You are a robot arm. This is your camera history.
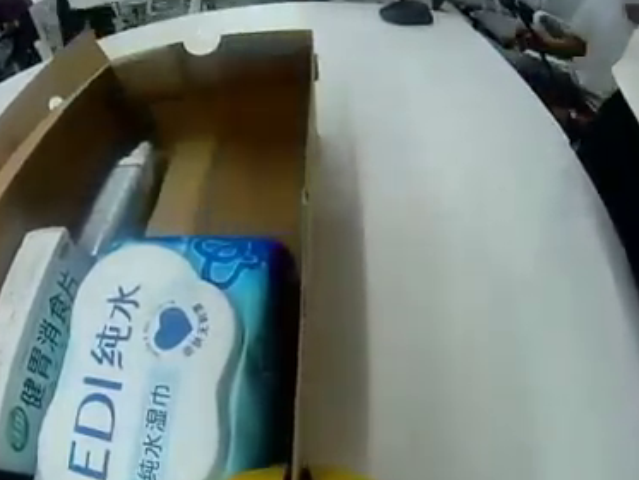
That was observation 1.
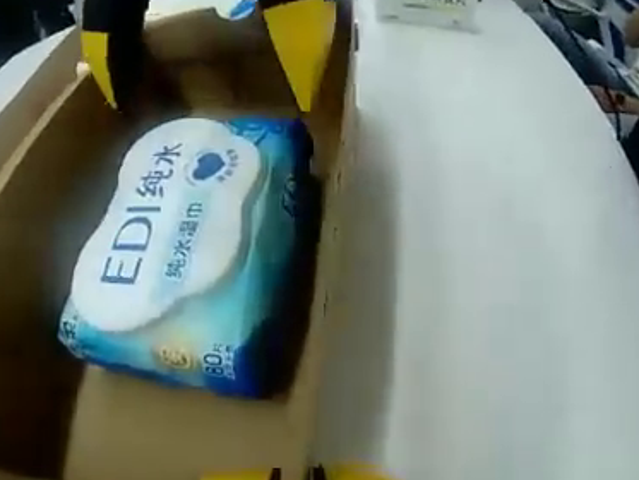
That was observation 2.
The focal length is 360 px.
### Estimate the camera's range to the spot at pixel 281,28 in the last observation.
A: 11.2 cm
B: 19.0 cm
A

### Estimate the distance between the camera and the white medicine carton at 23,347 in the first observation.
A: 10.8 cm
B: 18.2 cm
A

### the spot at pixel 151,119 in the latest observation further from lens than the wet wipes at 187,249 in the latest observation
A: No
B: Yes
B

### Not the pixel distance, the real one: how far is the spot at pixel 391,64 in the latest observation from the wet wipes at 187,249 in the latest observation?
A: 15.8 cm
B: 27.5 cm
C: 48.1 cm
B

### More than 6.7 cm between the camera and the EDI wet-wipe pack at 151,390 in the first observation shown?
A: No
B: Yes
B

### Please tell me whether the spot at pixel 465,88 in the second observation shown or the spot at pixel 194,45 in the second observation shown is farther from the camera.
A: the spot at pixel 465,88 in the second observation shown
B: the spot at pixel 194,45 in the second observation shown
A

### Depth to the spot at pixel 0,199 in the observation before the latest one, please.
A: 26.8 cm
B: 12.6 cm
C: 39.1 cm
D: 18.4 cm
B

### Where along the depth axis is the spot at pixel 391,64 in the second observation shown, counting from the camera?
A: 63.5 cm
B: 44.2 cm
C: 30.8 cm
C

